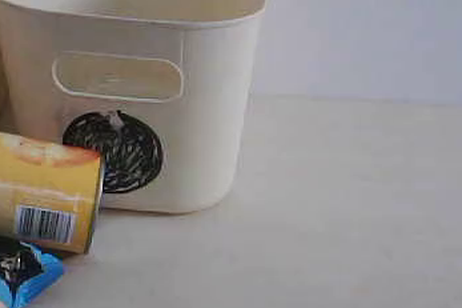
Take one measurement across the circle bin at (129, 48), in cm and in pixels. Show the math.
True size ~ 15.8 cm
Edge pixels: (9, 84), (249, 84)
Size in the image = 249 - 9 = 240 px
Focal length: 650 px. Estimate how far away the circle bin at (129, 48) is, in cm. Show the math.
Distance from the camera = focal length * true size / size in the image = 650 * 15.8 / 240 = 42.8 cm
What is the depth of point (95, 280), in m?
0.41
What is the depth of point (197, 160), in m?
0.45
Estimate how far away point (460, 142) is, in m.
0.61
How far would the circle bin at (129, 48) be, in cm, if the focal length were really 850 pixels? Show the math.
Distance from the camera = focal length * true size / size in the image = 850 * 15.8 / 240 = 56.0 cm
